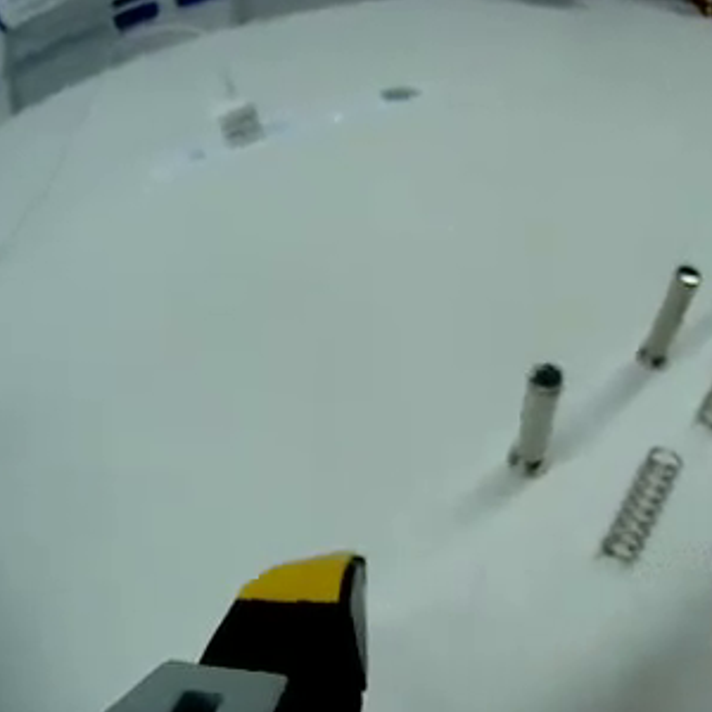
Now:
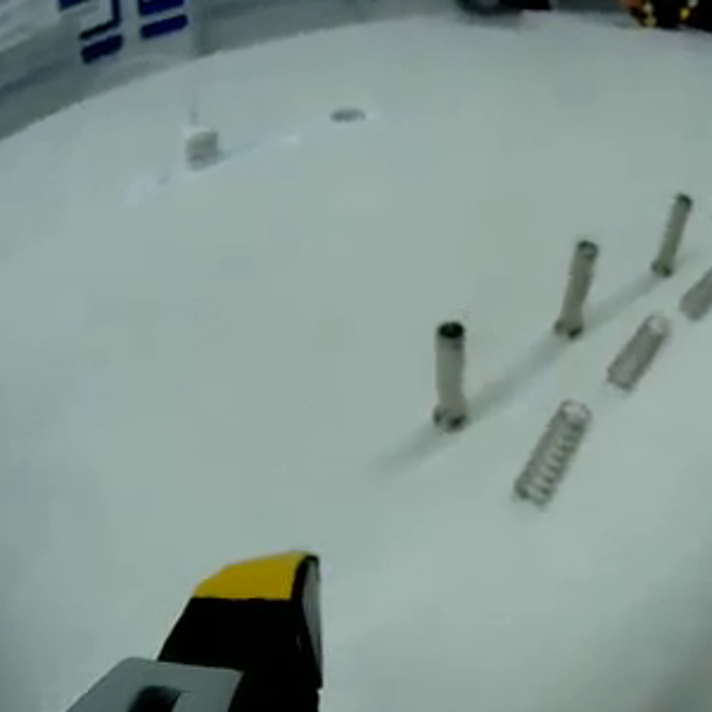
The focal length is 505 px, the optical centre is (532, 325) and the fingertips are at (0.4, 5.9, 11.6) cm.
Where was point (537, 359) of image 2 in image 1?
[619, 391]
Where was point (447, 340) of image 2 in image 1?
[540, 387]
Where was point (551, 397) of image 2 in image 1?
[638, 439]
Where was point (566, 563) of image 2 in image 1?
[653, 629]
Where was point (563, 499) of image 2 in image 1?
[651, 556]
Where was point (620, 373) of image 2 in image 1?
[711, 413]
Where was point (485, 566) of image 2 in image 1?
[568, 633]
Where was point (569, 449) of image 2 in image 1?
[658, 501]
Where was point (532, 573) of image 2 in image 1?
[619, 640]
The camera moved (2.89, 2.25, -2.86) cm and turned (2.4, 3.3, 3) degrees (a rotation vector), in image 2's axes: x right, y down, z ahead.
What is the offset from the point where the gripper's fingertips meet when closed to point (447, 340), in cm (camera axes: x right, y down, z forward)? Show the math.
In image 1: (540, 387)
Lens distortion: small
Corrected for the turn = (540, 387) rotated by (-2.4, -3.3, -3) degrees = (515, 409)
Parallax in y = 409 - 340 = 69 px
Pixels from centre = 409 - 325 = 84 px
Depth = (focal length * move down - pixels from centre * move ahead) / parallax = (505 * 2.25 - 84 * (-2.86)) / 69 = (1136.25 - (-240.24)) / 69 = 1376.49 / 69 = 19.9 cm
Right of the camera = (x - centre x) * depth / focal length = (447 - 532) * 19.9 / 505 = -3.3 cm
Down from the camera = (y - centre y) * depth / focal length = (340 - 325) * 19.9 / 505 = 0.6 cm
From the fingertips = (right, down, depth) - fingertips = (-3.3, 0.6, 19.9) - (0.4, 5.9, 11.6) = (-3.7, -5.3, 8.3) cm
Between the fingers? no
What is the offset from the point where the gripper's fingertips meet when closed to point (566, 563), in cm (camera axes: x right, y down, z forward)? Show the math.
In image 1: (653, 629)
Lens distortion: too large to triangulate
Depth ~ 18.8 cm
Right of the camera ~ 1.4 cm
Down from the camera ~ 9.7 cm
From the fingertips = (right, down, depth) - fingertips = (1.4, 9.7, 18.8) - (0.4, 5.9, 11.6) = (1.0, 3.8, 7.2) cm
Between the fingers? no
